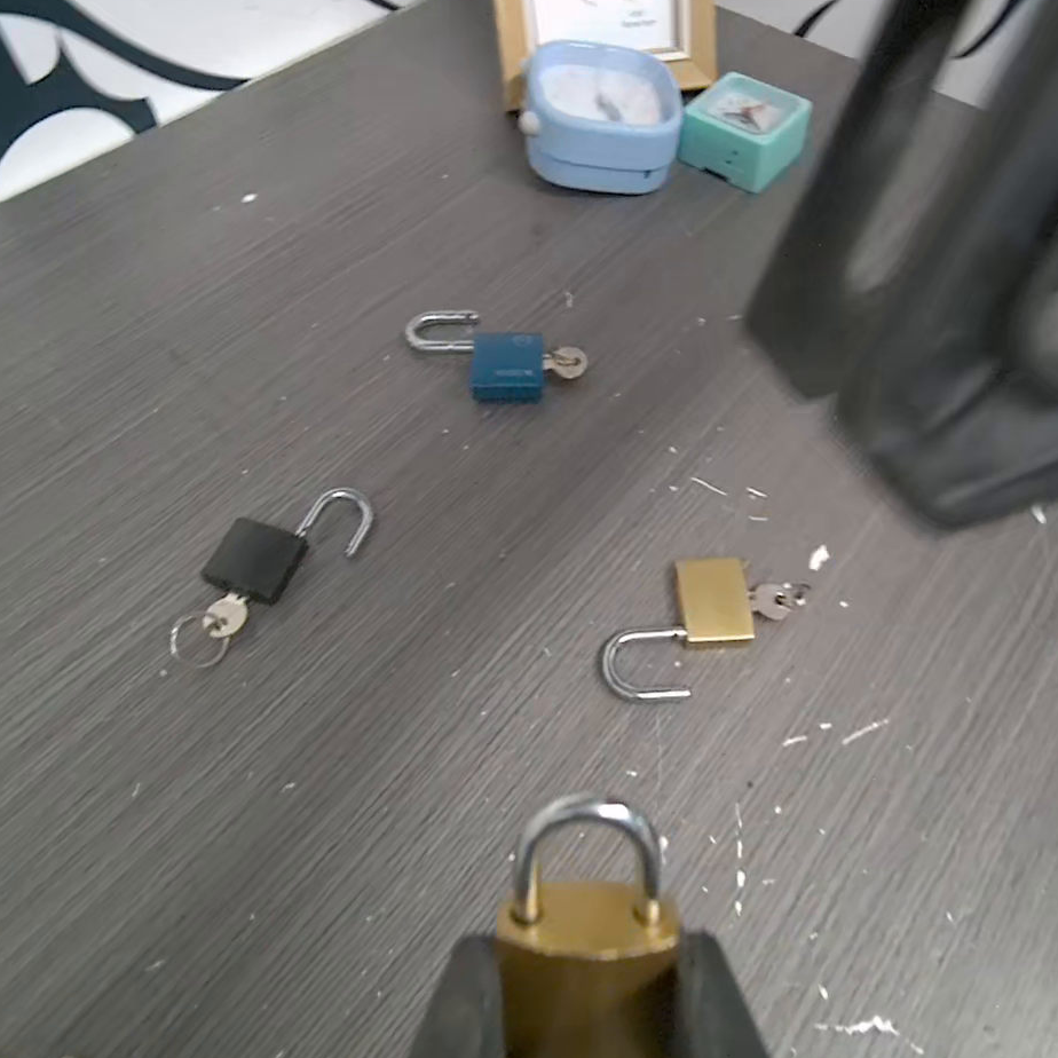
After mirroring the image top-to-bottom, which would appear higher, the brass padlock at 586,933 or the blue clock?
the brass padlock

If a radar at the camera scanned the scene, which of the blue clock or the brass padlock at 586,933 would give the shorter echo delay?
the brass padlock

